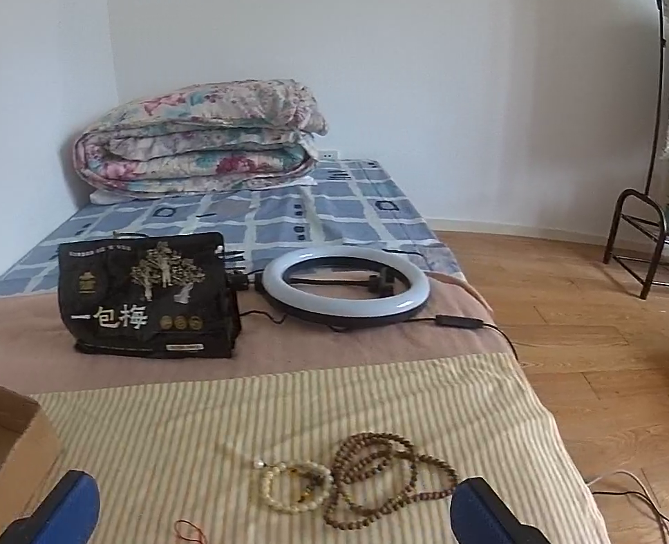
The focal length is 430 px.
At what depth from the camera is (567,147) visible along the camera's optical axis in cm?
169.9

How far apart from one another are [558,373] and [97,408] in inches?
41.81

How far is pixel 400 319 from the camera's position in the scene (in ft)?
1.86

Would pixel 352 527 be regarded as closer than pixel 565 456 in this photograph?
Yes

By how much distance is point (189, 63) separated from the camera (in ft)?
4.76

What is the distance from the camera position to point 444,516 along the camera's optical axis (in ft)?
1.02

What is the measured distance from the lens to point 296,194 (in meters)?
1.18

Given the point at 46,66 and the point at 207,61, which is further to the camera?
the point at 207,61

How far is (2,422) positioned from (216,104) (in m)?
0.98

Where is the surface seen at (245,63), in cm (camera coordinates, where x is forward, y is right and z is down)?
(148.1, -30.5, -81.8)

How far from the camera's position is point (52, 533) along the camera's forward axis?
0.204 feet

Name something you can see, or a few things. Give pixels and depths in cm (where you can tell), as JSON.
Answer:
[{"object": "brown bead strand", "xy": [385, 482]}, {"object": "folded quilt", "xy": [198, 141], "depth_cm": 114.6}, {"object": "black snack bag", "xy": [147, 305], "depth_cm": 48.1}, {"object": "ring light", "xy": [347, 285]}, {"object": "pale bead bracelet", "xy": [291, 489]}]

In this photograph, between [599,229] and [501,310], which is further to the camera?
[599,229]

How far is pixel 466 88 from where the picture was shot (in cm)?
158.4

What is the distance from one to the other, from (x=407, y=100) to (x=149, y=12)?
3.477ft

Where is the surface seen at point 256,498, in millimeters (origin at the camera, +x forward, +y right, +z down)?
(319, -63, 190)

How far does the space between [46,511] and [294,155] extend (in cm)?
121.0

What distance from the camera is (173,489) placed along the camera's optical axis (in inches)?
12.54
